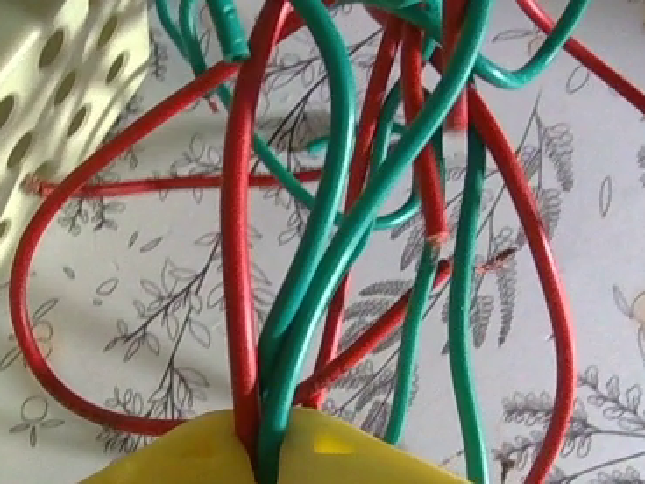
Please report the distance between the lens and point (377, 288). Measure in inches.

6.5 in

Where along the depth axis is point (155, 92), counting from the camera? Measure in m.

0.170 m

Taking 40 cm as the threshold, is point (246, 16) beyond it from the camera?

No

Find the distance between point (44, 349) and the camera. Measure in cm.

15.0 cm

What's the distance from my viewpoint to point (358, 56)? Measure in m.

0.181 m

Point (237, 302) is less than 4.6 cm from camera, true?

No

